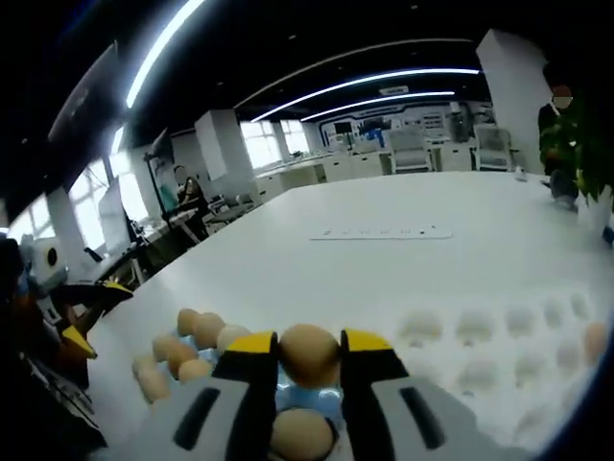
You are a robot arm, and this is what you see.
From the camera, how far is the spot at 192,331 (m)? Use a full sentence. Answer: Relative to the camera, the spot at 192,331 sits at a depth of 0.20 meters.
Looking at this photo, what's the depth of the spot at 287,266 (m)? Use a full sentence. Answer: The estimated depth of the spot at 287,266 from the camera is 0.36 meters.
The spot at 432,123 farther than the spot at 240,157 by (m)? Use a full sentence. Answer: Taking the spot at 240,157 as the reference, the spot at 432,123 is farther away by 1.07 meters.
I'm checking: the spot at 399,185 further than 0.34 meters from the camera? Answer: Yes.
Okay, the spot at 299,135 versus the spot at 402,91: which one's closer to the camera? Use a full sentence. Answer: Between the spot at 299,135 and the spot at 402,91, the one that comes first in depth is the spot at 402,91.
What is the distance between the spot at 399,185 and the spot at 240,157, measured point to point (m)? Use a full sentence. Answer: The distance separating the spot at 399,185 and the spot at 240,157 is roughly 4.21 meters.
